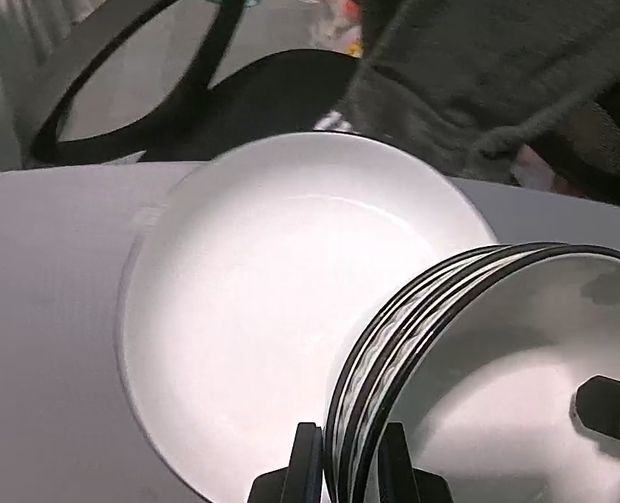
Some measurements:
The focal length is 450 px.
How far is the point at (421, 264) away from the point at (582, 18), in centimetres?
around 28 cm
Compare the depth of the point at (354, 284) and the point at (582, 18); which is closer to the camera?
the point at (354, 284)
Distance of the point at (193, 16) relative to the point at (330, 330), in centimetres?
around 106 cm
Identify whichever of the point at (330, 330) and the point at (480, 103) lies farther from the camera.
the point at (480, 103)
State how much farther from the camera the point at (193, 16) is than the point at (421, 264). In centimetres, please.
around 79 cm
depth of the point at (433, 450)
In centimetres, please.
around 12 cm
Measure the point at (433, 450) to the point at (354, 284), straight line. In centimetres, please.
around 10 cm
